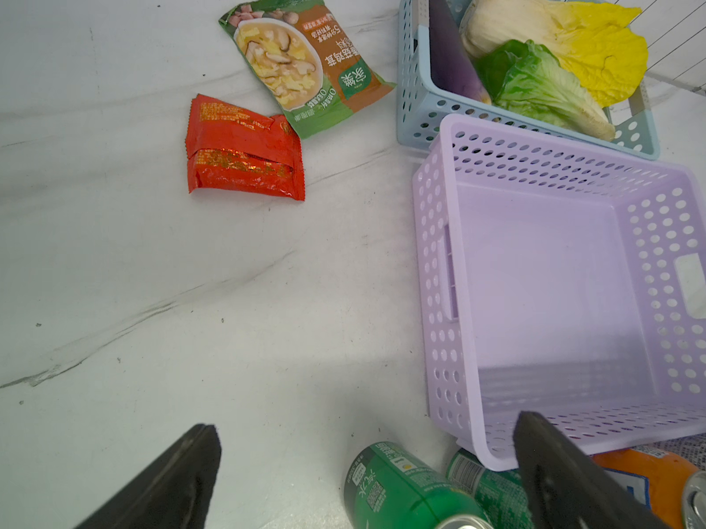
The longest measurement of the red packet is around 9.7 cm.
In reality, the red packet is 6.9 cm wide.
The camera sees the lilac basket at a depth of 35.1 cm.
